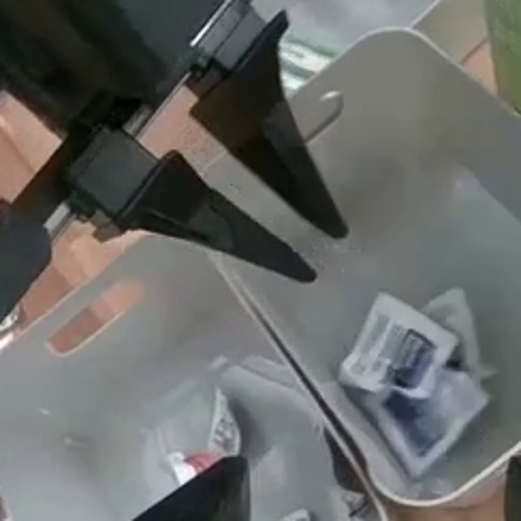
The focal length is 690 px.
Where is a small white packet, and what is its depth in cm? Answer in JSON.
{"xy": [402, 351], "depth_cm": 33.5}
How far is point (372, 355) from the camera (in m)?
0.345
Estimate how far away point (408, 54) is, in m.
0.321
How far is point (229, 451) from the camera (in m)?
0.361
